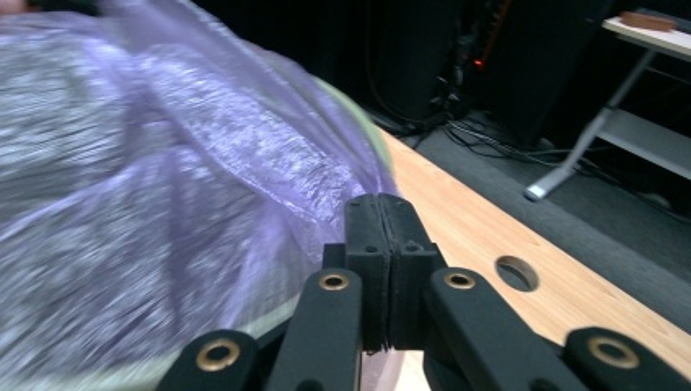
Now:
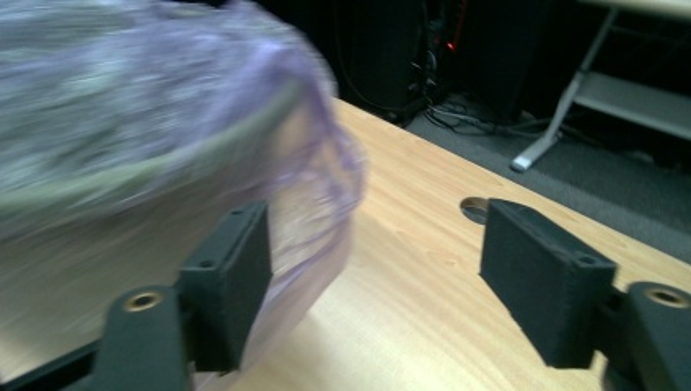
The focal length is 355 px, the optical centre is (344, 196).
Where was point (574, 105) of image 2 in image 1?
[597, 140]
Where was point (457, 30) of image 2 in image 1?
[487, 47]
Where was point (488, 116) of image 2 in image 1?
[507, 139]
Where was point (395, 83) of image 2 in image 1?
[418, 96]
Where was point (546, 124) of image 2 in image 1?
[565, 155]
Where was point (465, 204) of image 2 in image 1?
[500, 262]
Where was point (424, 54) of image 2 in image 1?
[451, 69]
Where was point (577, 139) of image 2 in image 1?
[594, 173]
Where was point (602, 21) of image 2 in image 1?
[637, 61]
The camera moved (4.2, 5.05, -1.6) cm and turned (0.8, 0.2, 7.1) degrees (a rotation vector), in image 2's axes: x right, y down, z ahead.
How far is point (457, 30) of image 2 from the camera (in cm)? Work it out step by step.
Same point in image 1: (487, 47)
Lens distortion: small
Without the rotation = (487, 47) rotated by (-0.8, -0.2, -7.1) degrees = (466, 37)
Shift in x = 466 - 457 = 9 px, too small to triangulate
Depth by eye ≈ 192.5 cm
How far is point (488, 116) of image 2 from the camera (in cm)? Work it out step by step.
Same point in image 1: (507, 139)
Lens distortion: small
Without the rotation = (507, 139) rotated by (-0.8, -0.2, -7.1) degrees = (497, 125)
Shift in x = 497 - 488 = 9 px, too small to triangulate
Depth by eye ≈ 193.9 cm
